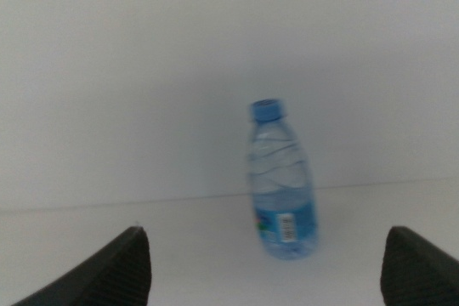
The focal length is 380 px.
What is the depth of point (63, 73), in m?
0.518
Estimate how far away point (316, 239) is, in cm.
42.0
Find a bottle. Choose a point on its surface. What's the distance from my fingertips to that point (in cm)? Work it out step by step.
Where the fingertips would meet: at (264, 258), depth ≈ 11.9 cm
Bottle: at (279, 178), depth ≈ 37.9 cm
Ahead = object depth - fingertip depth = 37.9 - 11.9 = 26.0 cm
Right of the fingertips ≈ 3.0 cm
Down from the fingertips ≈ -0.9 cm
Total distance = √(ahead² + right² + down²) = √(26.0² + 3.0² + (-0.9)²) = 26.2 cm
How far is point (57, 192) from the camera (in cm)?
59.6
